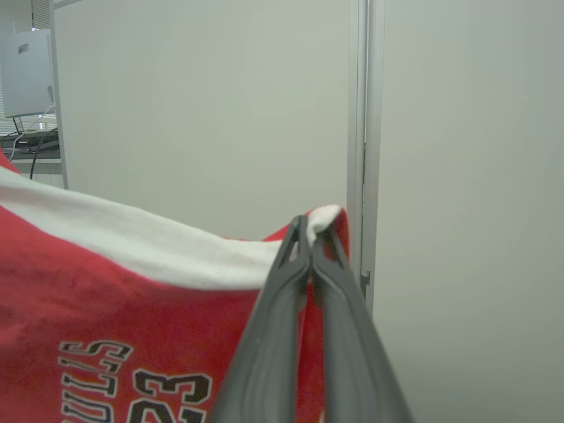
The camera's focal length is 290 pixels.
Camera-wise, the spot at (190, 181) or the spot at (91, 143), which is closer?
spot at (190, 181)
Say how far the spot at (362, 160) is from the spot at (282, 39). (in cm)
33.3
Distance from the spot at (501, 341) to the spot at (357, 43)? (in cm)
70.7
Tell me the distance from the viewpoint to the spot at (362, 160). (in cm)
62.4
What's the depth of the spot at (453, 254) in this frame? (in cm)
57.1
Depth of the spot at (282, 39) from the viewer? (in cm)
65.0
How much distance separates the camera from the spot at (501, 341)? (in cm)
55.4
